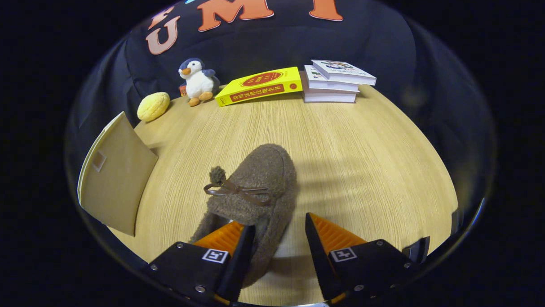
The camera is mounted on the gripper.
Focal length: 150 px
Which object lies further away from the lens, the brown fuzzy shoe at [263, 178] or the wooden table at [370, 168]?
Answer: the wooden table
Say the depth of the plush penguin at [198, 81].
Answer: approximately 43.0 cm
Estimate how far the brown fuzzy shoe at [263, 178] lies from the plush penguin at [198, 81] in the physical scene.
Answer: approximately 50.6 cm
The yellow book at [260, 86] is how far from the point at [316, 54]?
Answer: approximately 37.6 cm
Estimate the real-world distance between the wooden table at [370, 168] and the point at [194, 215].
Answer: approximately 30.8 cm
